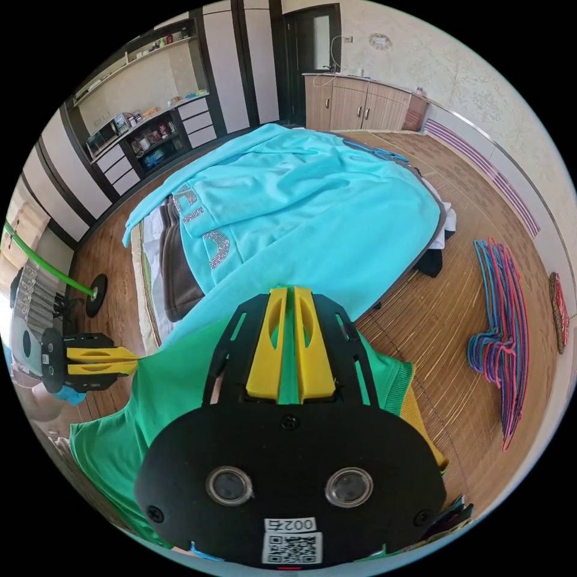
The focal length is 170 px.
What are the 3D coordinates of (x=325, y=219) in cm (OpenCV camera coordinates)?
(4.7, -9.7, 21.1)

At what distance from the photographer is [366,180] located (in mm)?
240

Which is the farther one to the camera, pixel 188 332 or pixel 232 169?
pixel 232 169

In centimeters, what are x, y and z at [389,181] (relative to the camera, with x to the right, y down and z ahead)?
(15.5, -17.2, 20.3)

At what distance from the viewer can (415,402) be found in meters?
0.161

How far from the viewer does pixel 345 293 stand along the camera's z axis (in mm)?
205

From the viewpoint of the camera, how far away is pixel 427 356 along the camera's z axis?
0.201 m

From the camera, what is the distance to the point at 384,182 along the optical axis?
0.671 feet

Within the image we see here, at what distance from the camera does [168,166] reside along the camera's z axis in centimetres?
164.7

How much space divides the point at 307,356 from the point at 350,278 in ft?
0.512

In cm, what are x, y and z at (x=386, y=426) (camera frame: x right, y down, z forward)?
(3.3, 4.6, 4.1)

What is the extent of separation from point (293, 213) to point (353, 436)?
297 mm

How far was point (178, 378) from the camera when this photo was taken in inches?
6.18

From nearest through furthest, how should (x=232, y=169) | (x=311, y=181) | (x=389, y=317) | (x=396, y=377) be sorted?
(x=396, y=377) → (x=389, y=317) → (x=311, y=181) → (x=232, y=169)

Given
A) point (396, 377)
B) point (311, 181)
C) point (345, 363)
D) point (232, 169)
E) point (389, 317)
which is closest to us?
point (345, 363)

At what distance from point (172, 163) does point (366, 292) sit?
9.767ft

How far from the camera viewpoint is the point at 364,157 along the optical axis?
11.02 inches

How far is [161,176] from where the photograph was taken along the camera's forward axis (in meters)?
1.645

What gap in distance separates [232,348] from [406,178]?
1.128 ft

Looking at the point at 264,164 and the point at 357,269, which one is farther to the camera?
the point at 264,164

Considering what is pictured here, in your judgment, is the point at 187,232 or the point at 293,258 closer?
the point at 293,258

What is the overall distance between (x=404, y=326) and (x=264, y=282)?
0.217 meters

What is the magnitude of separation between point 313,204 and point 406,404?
34.3 cm
